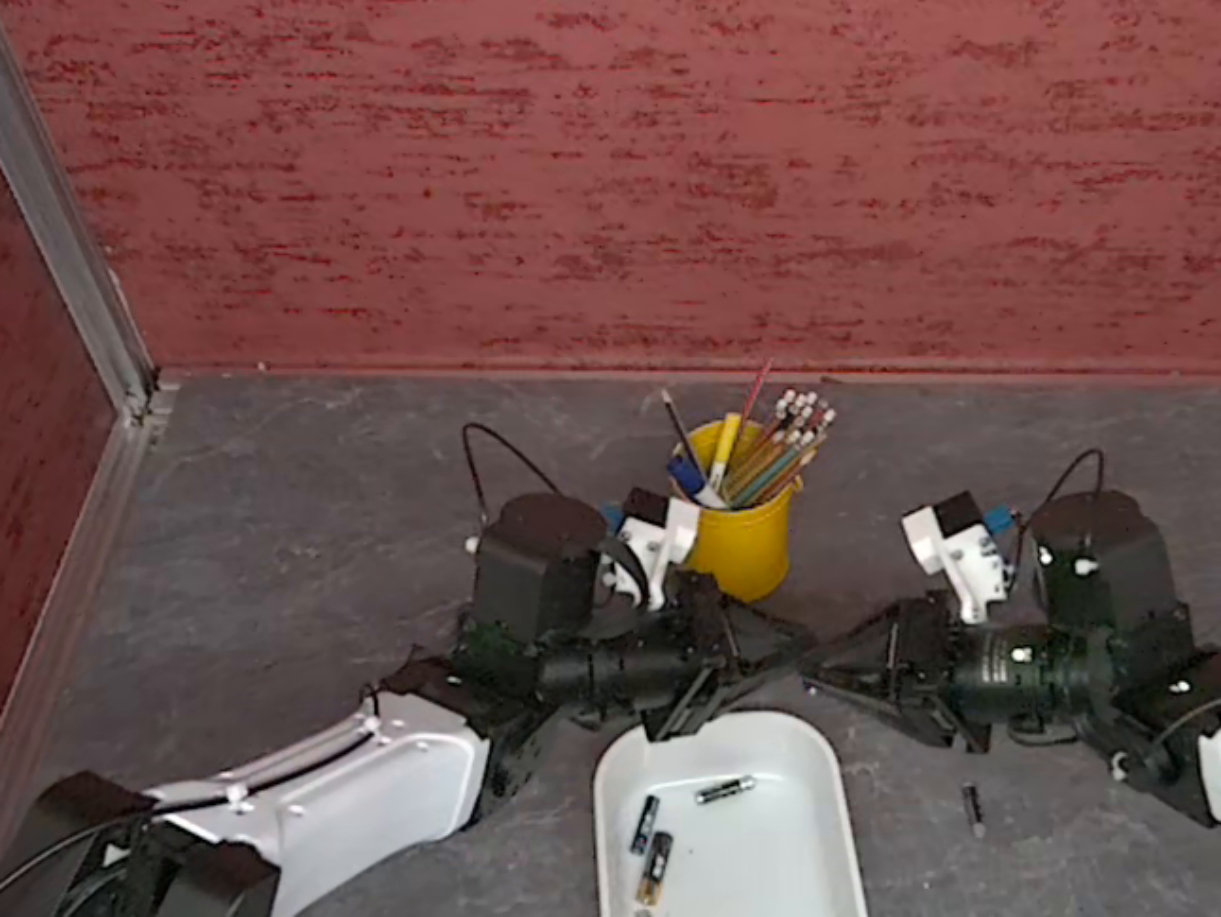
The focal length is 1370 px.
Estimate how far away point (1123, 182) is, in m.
1.111
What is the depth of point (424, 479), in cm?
116.7
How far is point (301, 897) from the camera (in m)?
0.547
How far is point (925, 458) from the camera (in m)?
1.182
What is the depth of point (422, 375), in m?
1.245
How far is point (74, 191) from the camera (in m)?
1.111
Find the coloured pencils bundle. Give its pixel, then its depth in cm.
(760, 449), 98.9 cm
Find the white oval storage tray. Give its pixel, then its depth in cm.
(726, 847), 94.4 cm
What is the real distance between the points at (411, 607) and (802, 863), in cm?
37.5
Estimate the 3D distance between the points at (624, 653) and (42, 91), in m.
0.673
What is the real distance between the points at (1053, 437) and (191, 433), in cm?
75.5
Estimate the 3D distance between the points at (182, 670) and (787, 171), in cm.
61.0
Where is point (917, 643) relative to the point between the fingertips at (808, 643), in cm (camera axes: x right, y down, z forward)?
5.9, -0.6, -6.6
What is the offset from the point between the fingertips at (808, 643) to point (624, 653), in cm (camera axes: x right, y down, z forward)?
-10.7, -0.3, -8.4
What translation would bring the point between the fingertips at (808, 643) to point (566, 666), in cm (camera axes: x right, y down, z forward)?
-13.9, 0.3, -9.7
